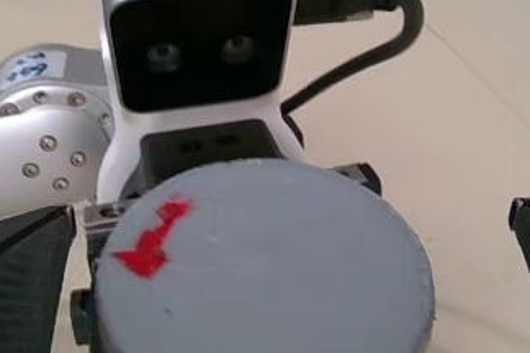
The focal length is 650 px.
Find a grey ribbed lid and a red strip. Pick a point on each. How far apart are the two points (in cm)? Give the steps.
Grey ribbed lid: pixel (275, 339), depth ≈ 7.7 cm
Red strip: pixel (148, 257), depth ≈ 8.8 cm
Offset in the image plane ≈ 1.9 cm
Depth offset = 8.8 − 7.7 = 1.1 cm
Straight-line distance = √(offset in the image plane² + depth offset²) = √(1.9² + 1.1²) = 2.2 cm
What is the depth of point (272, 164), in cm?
10.3
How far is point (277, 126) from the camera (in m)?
0.17
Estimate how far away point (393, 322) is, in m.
0.08
